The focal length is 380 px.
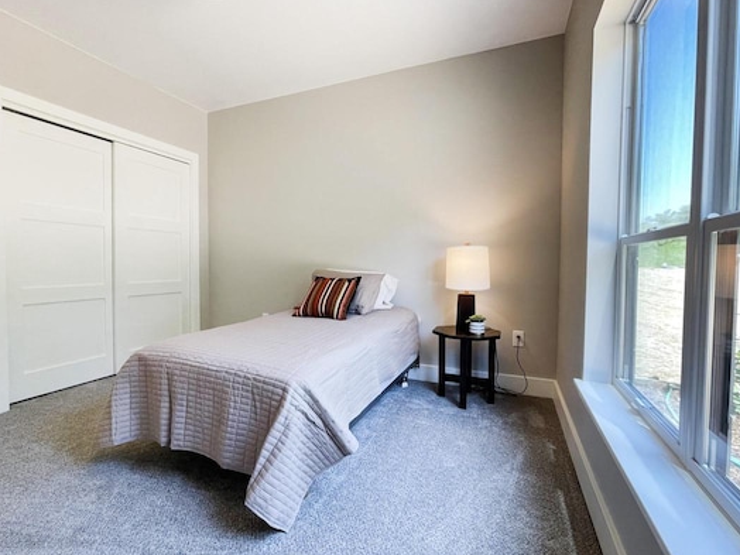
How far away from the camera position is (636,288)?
1.65 meters

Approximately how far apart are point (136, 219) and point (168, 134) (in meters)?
0.86

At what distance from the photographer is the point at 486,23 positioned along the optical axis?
2.54 m

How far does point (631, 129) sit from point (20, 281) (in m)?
3.56

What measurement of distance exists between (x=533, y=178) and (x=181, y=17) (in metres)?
2.59

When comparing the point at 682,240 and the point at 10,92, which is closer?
the point at 682,240

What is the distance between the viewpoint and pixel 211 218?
3781 mm

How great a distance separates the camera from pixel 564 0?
2.38 meters

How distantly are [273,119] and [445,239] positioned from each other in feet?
6.43

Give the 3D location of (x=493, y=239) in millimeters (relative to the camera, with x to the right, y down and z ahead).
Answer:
(912, -285, 2905)

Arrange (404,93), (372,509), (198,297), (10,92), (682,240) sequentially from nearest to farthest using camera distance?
(682,240)
(372,509)
(10,92)
(404,93)
(198,297)

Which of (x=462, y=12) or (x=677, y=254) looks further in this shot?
(x=462, y=12)

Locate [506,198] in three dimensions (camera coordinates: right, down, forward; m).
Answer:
(0.99, -0.58, 2.86)

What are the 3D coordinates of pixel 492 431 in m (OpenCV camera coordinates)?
(0.68, 0.87, 2.18)

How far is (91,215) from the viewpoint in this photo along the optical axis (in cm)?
274

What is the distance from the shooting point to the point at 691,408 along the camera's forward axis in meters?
1.08

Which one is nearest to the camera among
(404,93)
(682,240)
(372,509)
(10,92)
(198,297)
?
(682,240)

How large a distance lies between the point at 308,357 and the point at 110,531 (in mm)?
915

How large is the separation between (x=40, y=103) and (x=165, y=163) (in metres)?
1.03

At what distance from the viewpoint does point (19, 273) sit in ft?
7.63

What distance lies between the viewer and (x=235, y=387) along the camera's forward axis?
1464 millimetres

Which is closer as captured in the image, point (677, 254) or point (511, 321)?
point (677, 254)

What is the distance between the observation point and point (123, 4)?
2.19m
